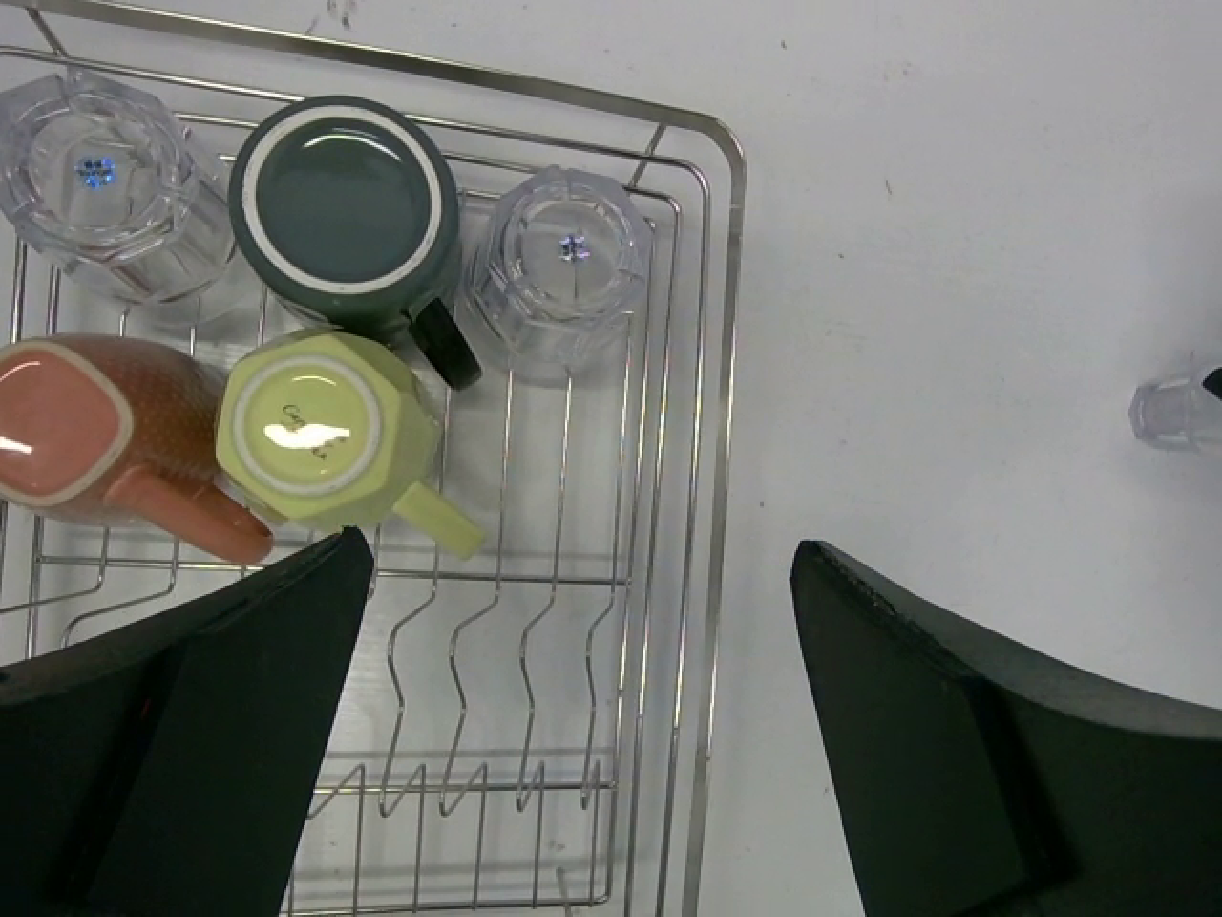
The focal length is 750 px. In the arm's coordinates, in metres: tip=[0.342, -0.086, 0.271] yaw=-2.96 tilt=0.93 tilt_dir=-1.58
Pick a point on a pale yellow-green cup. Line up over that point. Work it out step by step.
Pale yellow-green cup: pixel (329, 434)
Going straight down, the gripper lands at: (479, 507)
Offset right in the image ≈ -0.061 m
Offset up in the image ≈ 0.028 m
Image right, in the arm's axes = (cos(yaw), sin(yaw)) = (cos(-2.96), sin(-2.96)) = (-0.984, -0.181)
Image up, in the arm's axes = (-sin(yaw), cos(yaw)) = (0.181, -0.984)
Move = offset right * image right + offset up * image up = -0.061 * (-0.984, -0.181) + 0.028 * (0.181, -0.984) = (0.065, -0.017) m
Target = tip + move = (0.342, -0.086) + (0.065, -0.017) = (0.407, -0.103) m
Distance to move = sqrt(0.065^2 + (-0.017)^2) = 0.067 m
Lined up already (within 0.02 m)? 0.067 >= 0.02, so no
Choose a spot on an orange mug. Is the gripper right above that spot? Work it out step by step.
Orange mug: pixel (107, 419)
Going straight down, the gripper lands at: (479, 507)
Offset right in the image ≈ -0.132 m
Offset up in the image ≈ 0.032 m
Image right, in the arm's axes = (cos(yaw), sin(yaw)) = (cos(-2.96), sin(-2.96)) = (-0.984, -0.181)
Image up, in the arm's axes = (-sin(yaw), cos(yaw)) = (0.181, -0.984)
Move = offset right * image right + offset up * image up = -0.132 * (-0.984, -0.181) + 0.032 * (0.181, -0.984) = (0.136, -0.008) m
Target = tip + move = (0.342, -0.086) + (0.136, -0.008) = (0.478, -0.094) m
Distance to move = sqrt(0.136^2 + (-0.008)^2) = 0.136 m
Lined up (within 0.02 m)? 0.136 >= 0.02, so no
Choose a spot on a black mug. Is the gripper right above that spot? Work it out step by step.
Black mug: pixel (340, 190)
Going straight down, the gripper lands at: (479, 507)
Offset right in the image ≈ -0.062 m
Offset up in the image ≈ 0.121 m
Image right, in the arm's axes = (cos(yaw), sin(yaw)) = (cos(-2.96), sin(-2.96)) = (-0.984, -0.181)
Image up, in the arm's axes = (-sin(yaw), cos(yaw)) = (0.181, -0.984)
Move = offset right * image right + offset up * image up = -0.062 * (-0.984, -0.181) + 0.121 * (0.181, -0.984) = (0.083, -0.108) m
Target = tip + move = (0.342, -0.086) + (0.083, -0.108) = (0.425, -0.194) m
Distance to move = sqrt(0.083^2 + (-0.108)^2) = 0.136 m
Lined up (within 0.02 m)? 0.136 >= 0.02, so no
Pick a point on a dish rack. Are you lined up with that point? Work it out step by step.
Dish rack: pixel (516, 765)
Going straight down, the gripper lands at: (479, 507)
Offset right in the image ≈ 0.022 m
Offset up in the image ≈ -0.141 m
Image right, in the arm's axes = (cos(yaw), sin(yaw)) = (cos(-2.96), sin(-2.96)) = (-0.984, -0.181)
Image up, in the arm's axes = (-sin(yaw), cos(yaw)) = (0.181, -0.984)
Move = offset right * image right + offset up * image up = 0.022 * (-0.984, -0.181) + (-0.141) * (0.181, -0.984) = (-0.047, 0.135) m
Target = tip + move = (0.342, -0.086) + (-0.047, 0.135) = (0.295, 0.049) m
Distance to move = sqrt((-0.047)^2 + 0.135^2) = 0.143 m
Lined up (within 0.02 m)? 0.143 >= 0.02, so no
